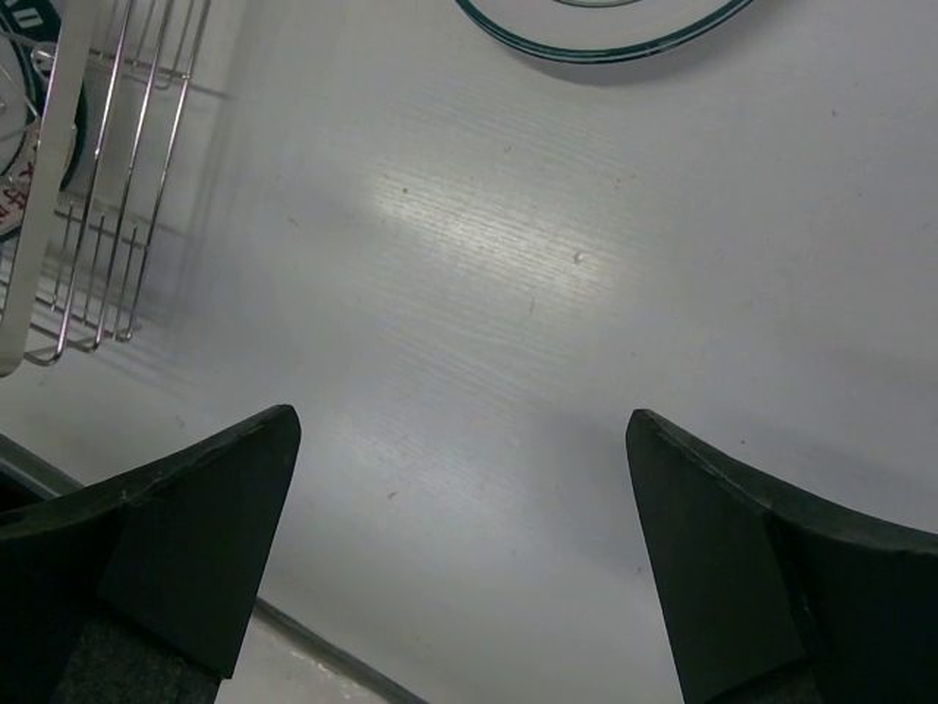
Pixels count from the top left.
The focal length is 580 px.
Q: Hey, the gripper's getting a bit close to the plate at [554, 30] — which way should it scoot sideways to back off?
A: left
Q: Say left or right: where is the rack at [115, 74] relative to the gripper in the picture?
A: left
